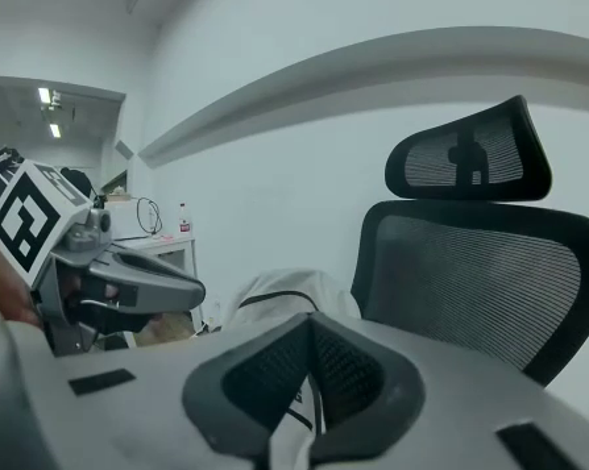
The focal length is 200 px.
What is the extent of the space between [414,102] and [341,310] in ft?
1.910

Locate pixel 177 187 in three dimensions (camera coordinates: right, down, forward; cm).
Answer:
(-86.2, -32.3, 133.3)

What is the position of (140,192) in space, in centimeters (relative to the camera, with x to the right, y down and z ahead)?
(-151.0, -36.1, 167.9)

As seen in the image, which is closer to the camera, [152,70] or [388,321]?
[388,321]

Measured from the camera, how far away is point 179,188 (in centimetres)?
130.6

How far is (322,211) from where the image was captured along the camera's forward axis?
678mm

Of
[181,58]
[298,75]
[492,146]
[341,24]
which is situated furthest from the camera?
[181,58]

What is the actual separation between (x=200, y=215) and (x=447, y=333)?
1253mm

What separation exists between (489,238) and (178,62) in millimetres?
1785

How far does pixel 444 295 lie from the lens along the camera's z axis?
291 mm

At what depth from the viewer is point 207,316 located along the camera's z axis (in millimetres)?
1321

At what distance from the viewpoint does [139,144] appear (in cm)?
147.2

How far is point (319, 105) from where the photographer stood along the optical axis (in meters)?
0.612

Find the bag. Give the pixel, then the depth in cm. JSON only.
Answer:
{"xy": [281, 295], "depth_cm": 32.5}

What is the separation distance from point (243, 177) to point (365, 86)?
64.6cm

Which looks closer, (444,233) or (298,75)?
(444,233)

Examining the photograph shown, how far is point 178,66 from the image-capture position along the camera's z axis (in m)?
0.977

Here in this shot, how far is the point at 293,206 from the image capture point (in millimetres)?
750
